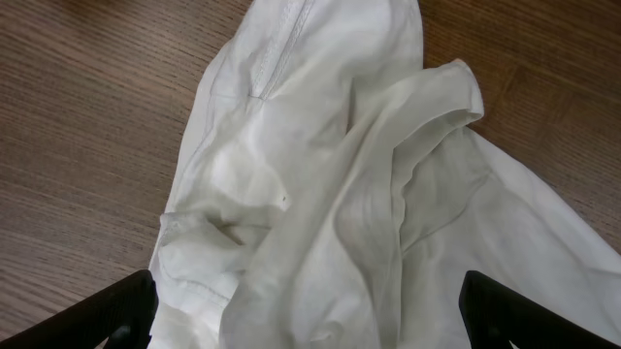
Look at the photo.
Input: how far from the cloth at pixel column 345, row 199 are the gripper tips right now
(A) 11.7 inches
(B) 2.7 inches
(C) 5.6 inches
(D) 24.5 inches
Output: B
